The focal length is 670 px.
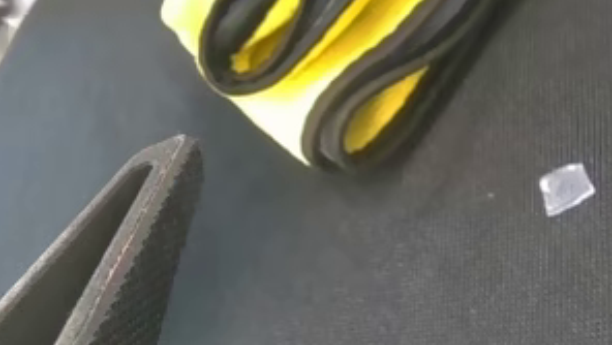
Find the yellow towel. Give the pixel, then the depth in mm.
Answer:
(354, 3), 241 mm

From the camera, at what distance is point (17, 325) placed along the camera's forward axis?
0.300ft

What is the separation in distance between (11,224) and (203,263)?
0.660ft

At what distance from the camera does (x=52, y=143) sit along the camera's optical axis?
46.1 centimetres

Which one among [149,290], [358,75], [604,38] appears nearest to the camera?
[149,290]

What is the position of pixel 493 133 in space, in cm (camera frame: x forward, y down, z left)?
(23.4, -1.4, -6.7)

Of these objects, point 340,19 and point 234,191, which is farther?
point 234,191

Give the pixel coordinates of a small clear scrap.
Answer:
(565, 189)

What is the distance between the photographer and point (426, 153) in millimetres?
251

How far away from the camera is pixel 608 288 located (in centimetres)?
18.7

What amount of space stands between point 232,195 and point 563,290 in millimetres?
168

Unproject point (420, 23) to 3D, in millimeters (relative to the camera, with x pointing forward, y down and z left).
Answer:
(245, -54, -43)

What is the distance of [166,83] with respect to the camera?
39.5 cm

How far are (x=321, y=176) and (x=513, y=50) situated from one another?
0.309ft

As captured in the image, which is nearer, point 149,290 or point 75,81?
point 149,290

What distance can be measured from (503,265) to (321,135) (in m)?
0.083

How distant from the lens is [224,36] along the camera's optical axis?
271mm

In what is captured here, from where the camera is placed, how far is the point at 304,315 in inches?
10.35

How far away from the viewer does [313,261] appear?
0.270 metres
